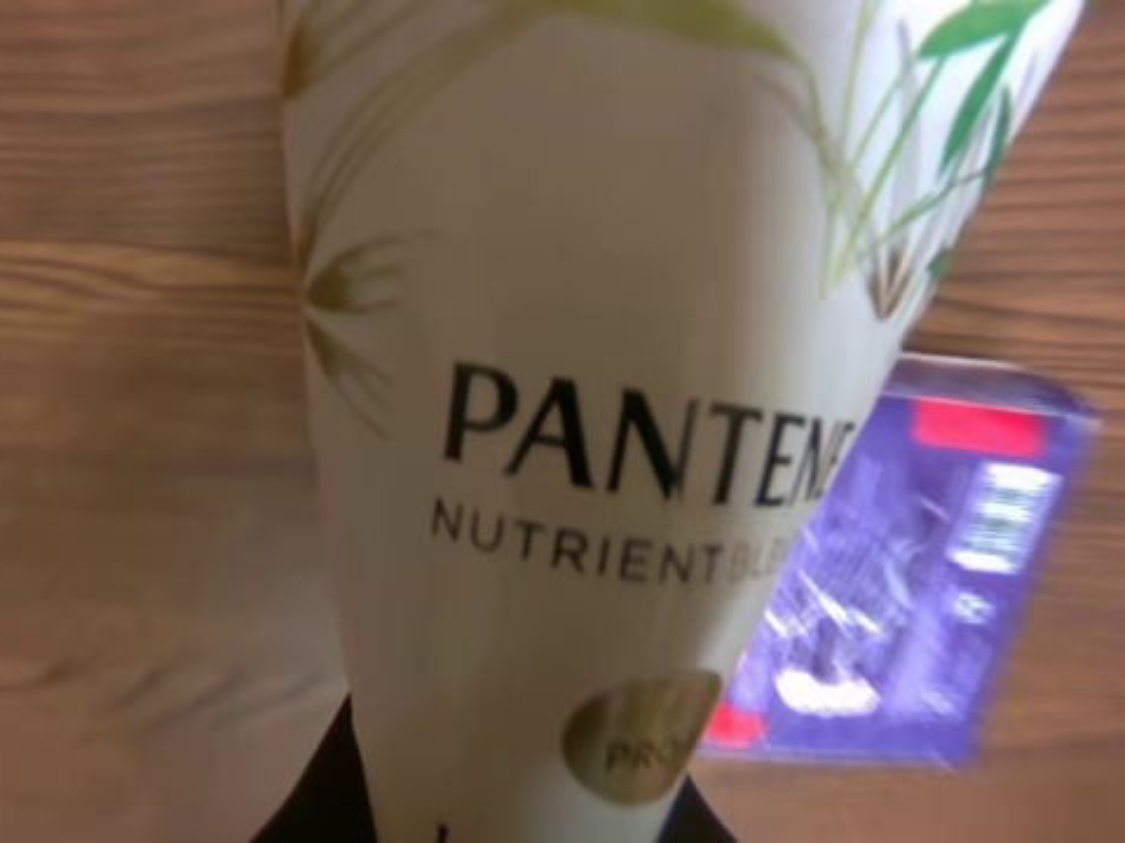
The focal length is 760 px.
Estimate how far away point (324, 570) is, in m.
0.278
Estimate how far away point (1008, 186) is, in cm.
23.6
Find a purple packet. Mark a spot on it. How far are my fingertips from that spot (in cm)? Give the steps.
Where the fingertips would meet: pixel (466, 690), depth ≈ 9.5 cm
Purple packet: pixel (889, 621), depth ≈ 21.8 cm
Forward = object depth - fingertip depth = 21.8 - 9.5 = 12.3 cm
Right of the fingertips ≈ 12.1 cm
Down from the fingertips ≈ 2.4 cm
Distance = √(forward² + right² + down²) = √(12.3² + 12.1² + 2.4²) = 17.4 cm
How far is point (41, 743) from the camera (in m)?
0.303
